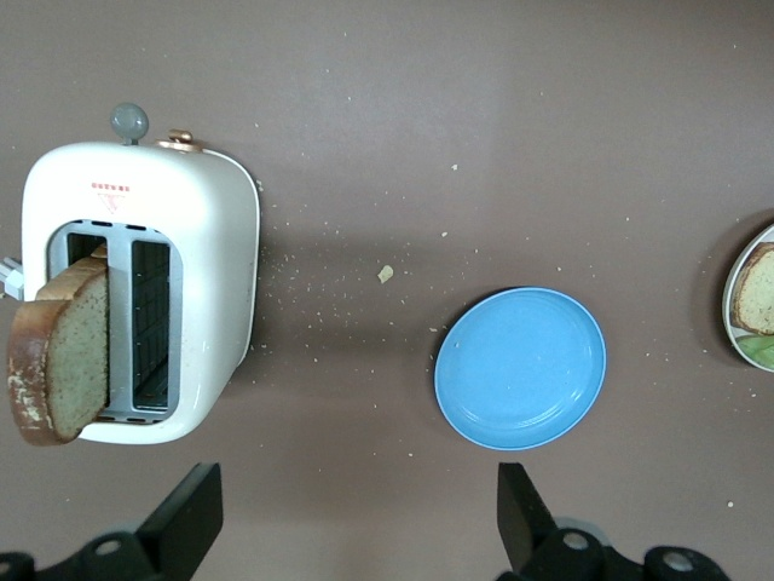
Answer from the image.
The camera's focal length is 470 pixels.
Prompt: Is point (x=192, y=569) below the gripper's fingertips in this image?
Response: Yes.

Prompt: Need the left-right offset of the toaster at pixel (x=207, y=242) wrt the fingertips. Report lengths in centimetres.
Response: Maybe 11.8 cm to the left.

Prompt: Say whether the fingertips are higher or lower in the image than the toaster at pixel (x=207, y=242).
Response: The fingertips are lower in the image.

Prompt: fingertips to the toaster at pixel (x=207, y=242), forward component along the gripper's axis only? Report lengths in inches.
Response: 6.7 in in the pointing direction.

